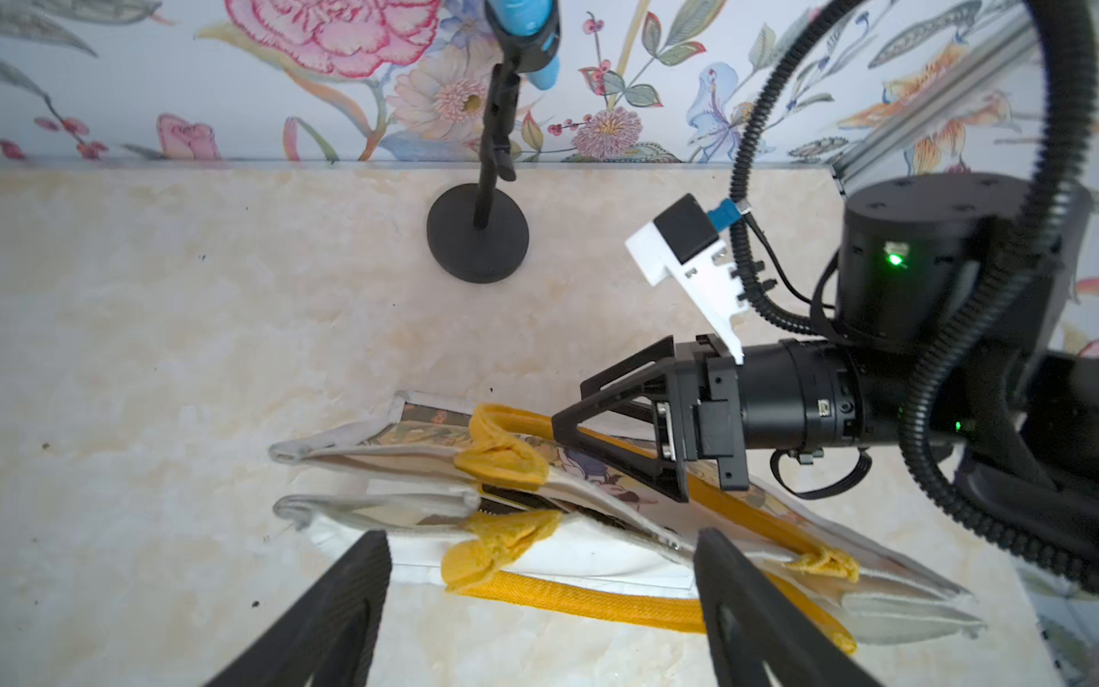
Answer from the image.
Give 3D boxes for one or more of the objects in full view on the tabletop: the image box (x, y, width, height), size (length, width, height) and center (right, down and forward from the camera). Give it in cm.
- black metal stand: [427, 61, 102, 222]; [10.4, 9.9, 18.7]; [-5.7, -13.3, 34.0] cm

